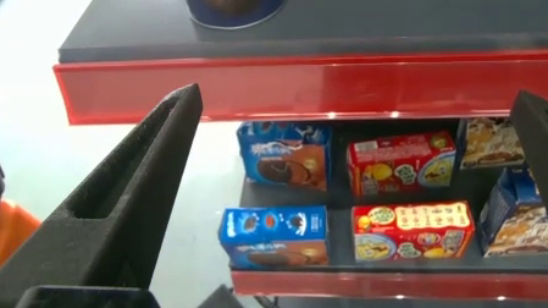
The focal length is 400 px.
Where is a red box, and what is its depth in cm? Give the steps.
Pixel: (415, 230)
Endpoints: (354, 234), (474, 228)
Size in the image = √((474 − 354)² + (234 − 228)²) = 120 px
Actual size ≈ 13.9 cm
Distance from the camera = focal length × actual size / size in the image = 400 × 13.9 / 120 = 46.3 cm
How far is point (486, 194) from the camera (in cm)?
54.8
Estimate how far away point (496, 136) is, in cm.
52.3
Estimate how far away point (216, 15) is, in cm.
23.7
